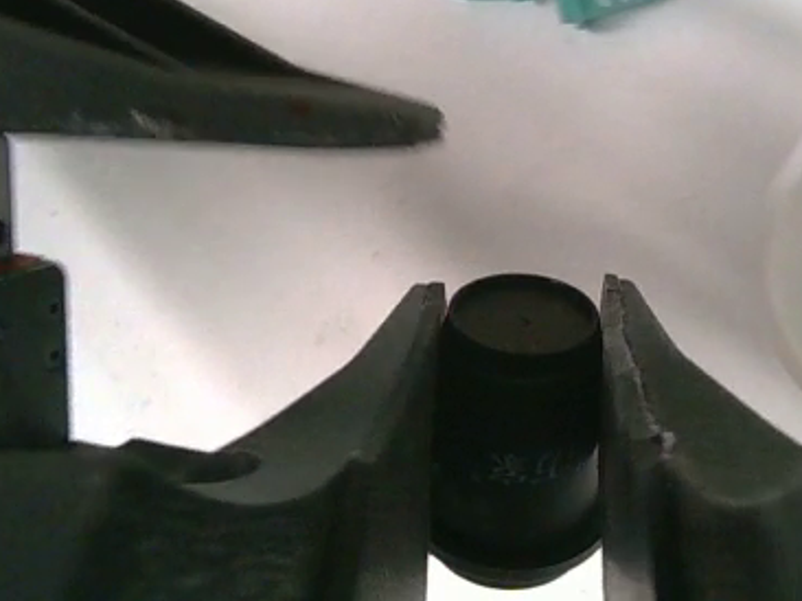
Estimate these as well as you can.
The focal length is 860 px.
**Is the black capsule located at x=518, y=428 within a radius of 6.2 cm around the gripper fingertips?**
Yep.

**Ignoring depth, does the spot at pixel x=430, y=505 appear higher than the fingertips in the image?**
Nope.

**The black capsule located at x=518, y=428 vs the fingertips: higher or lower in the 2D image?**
Lower.

